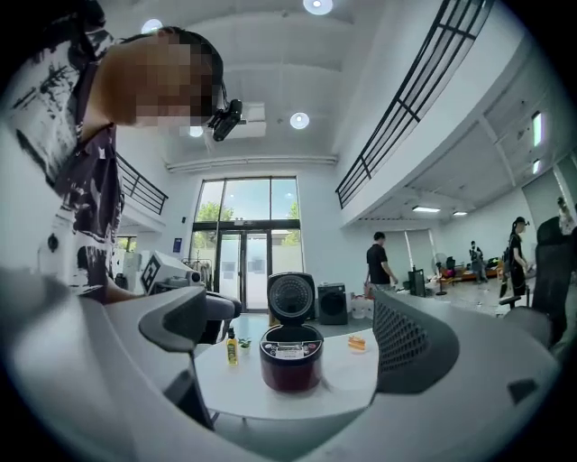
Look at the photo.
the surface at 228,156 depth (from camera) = 14 ft
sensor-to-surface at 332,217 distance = 14 ft
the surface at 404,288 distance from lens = 11 ft
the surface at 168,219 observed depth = 12 ft
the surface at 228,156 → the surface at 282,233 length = 11 ft
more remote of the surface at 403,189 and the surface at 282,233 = the surface at 282,233
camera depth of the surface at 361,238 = 13 ft
